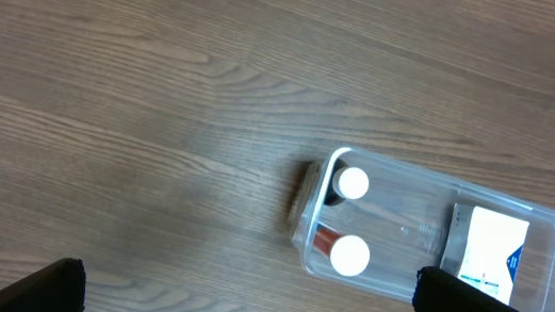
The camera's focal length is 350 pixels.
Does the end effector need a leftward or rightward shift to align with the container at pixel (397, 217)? right
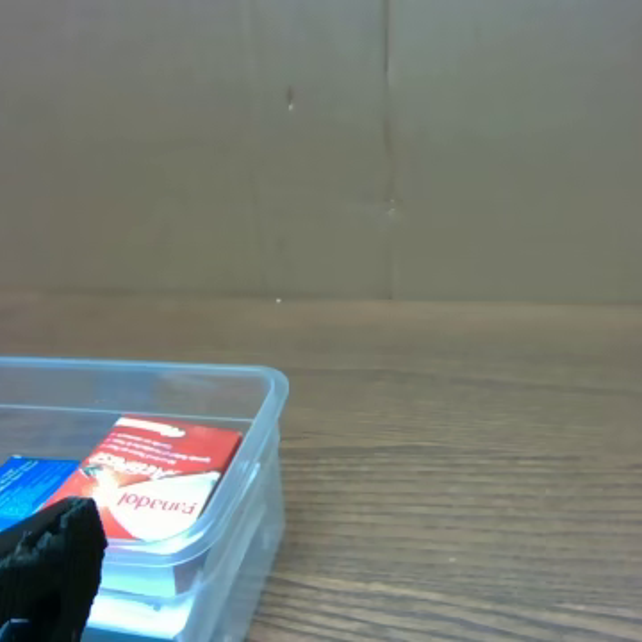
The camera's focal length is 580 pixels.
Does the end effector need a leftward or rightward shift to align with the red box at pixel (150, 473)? left
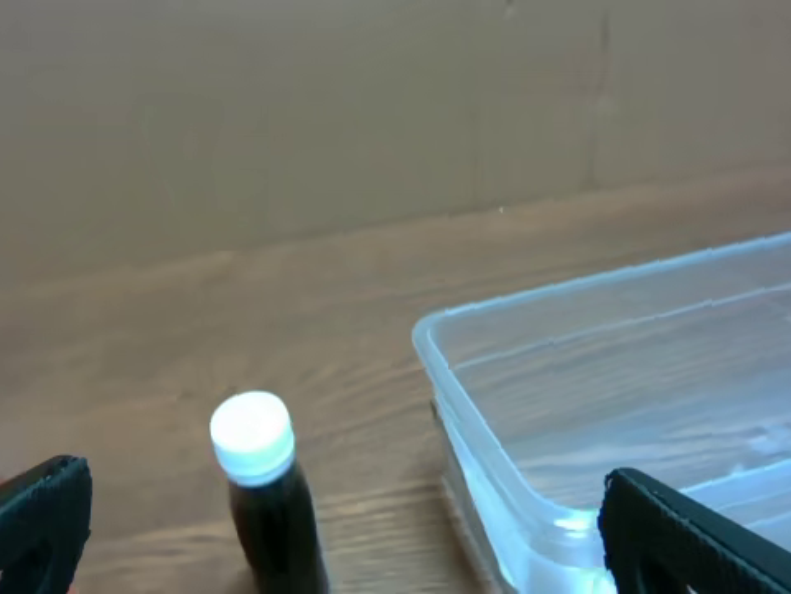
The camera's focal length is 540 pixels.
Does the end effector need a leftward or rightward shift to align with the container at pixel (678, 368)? right
